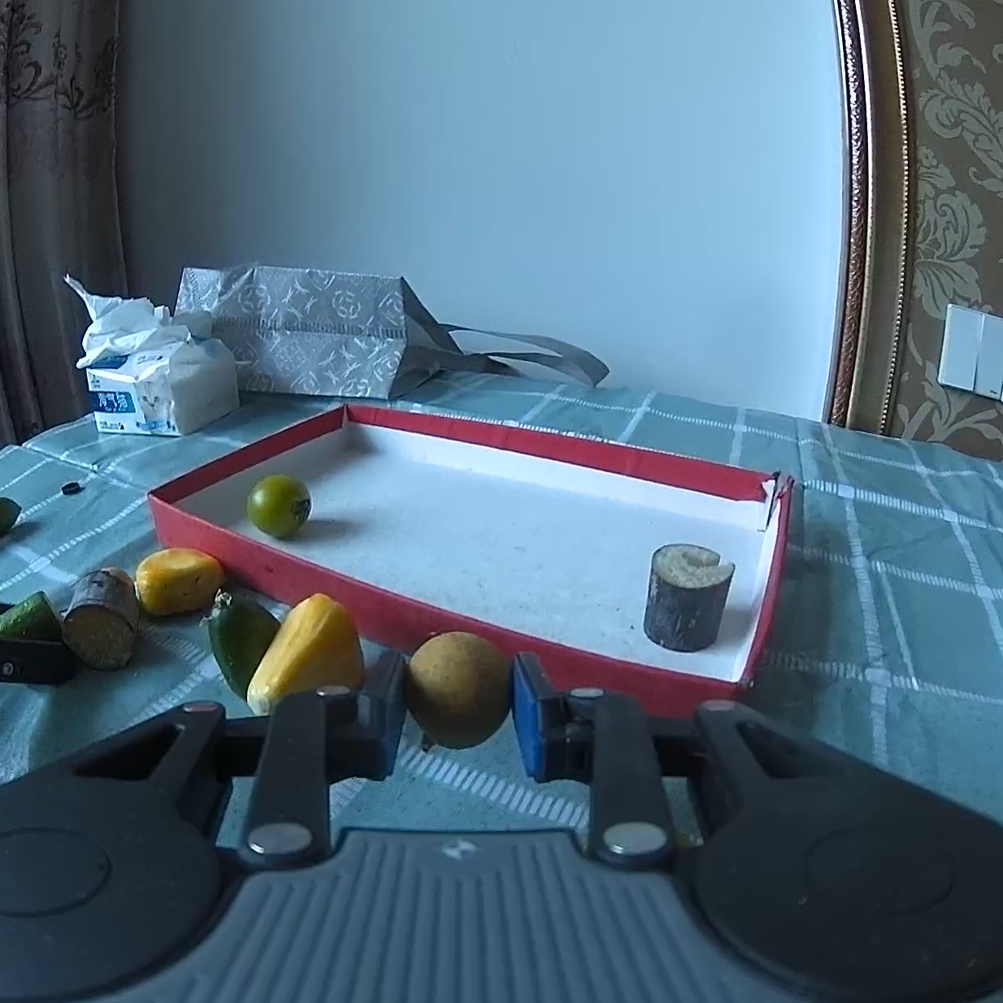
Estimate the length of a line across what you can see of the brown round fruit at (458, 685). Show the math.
True size ~ 2.6 cm
Opposite edges: (458, 631), (458, 749)
Size in pixels = 749 - 631 = 118 px
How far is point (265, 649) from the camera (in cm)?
21.7
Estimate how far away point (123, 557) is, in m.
0.32
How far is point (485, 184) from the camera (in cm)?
71.6
